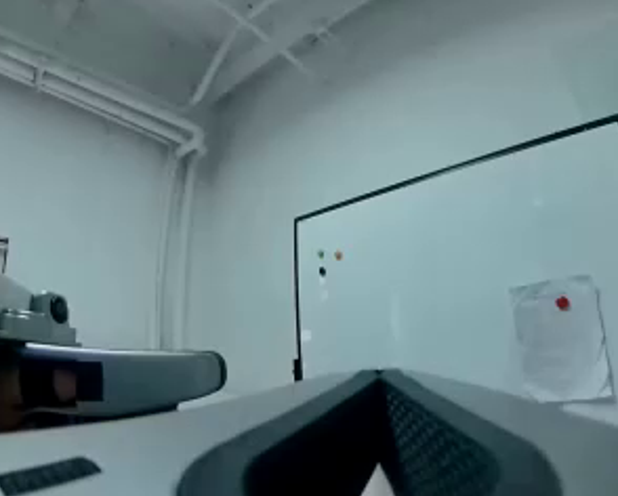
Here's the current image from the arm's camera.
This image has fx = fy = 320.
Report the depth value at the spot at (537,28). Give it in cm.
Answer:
111.3
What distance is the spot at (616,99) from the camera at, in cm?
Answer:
83.8
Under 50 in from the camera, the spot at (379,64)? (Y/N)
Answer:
N
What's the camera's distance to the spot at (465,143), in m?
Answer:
1.325
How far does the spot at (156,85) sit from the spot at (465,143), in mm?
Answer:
2495
